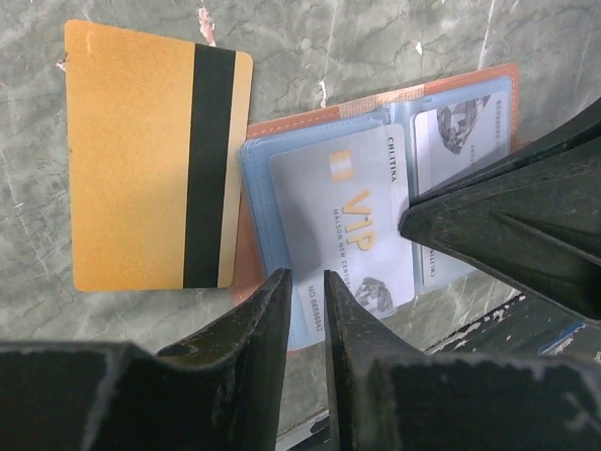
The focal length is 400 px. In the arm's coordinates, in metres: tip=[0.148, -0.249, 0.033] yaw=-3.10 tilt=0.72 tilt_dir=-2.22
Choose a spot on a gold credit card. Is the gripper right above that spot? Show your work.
Gold credit card: at (158, 105)
Going straight down, the gripper lands at: (310, 268)
Offset right in the image ≈ -0.048 m
Offset up in the image ≈ 0.064 m
Image right, in the arm's axes = (cos(yaw), sin(yaw)) = (cos(-3.10), sin(-3.10)) = (-0.999, -0.042)
Image up, in the arm's axes = (-sin(yaw), cos(yaw)) = (0.042, -0.999)
Move = offset right · image right + offset up · image up = -0.048 · (-0.999, -0.042) + 0.064 · (0.042, -0.999) = (0.051, -0.062) m
Target = tip + move = (0.148, -0.249) + (0.051, -0.062) = (0.199, -0.311) m
Distance to move = √(0.051² + (-0.062)²) = 0.080 m
Lined up (within 0.02 m)? 0.080 ≥ 0.02, so no
